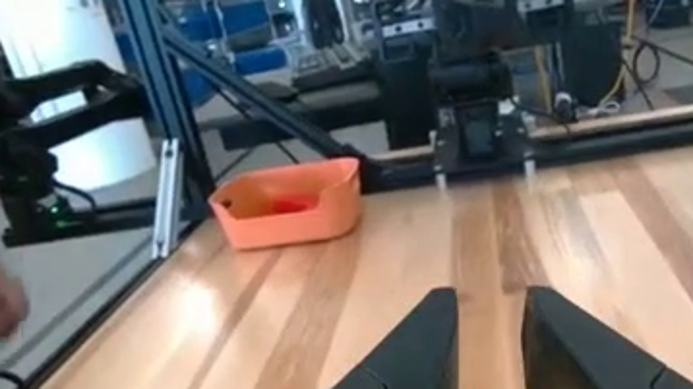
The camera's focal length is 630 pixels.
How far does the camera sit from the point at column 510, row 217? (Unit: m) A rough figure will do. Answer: 0.61 m
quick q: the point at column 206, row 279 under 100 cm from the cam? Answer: Yes
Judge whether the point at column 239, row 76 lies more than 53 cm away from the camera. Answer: Yes
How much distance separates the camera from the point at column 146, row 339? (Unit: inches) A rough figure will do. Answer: 21 in
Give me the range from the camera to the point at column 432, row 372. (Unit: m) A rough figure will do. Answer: 0.07 m
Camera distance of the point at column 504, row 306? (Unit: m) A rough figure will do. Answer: 0.46 m
